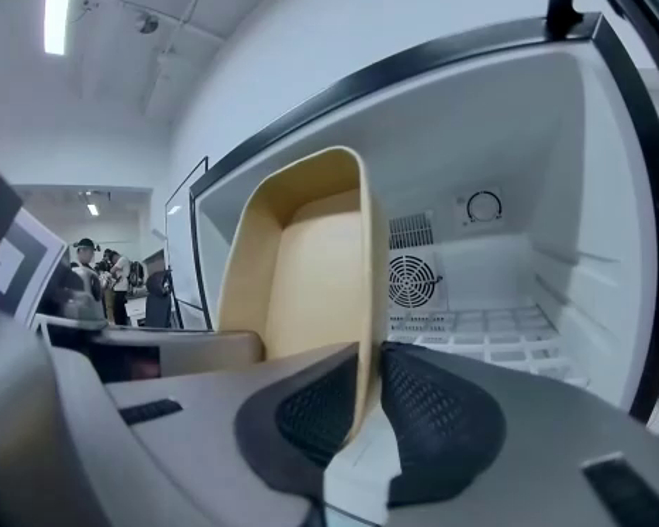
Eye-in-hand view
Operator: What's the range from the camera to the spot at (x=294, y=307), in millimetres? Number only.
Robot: 159
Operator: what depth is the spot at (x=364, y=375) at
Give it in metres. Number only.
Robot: 0.097
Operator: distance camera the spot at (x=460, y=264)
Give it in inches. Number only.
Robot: 10.1
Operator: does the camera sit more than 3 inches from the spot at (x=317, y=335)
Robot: Yes
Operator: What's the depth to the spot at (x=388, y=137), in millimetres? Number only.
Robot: 127
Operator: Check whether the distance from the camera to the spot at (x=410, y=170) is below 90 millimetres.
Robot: No
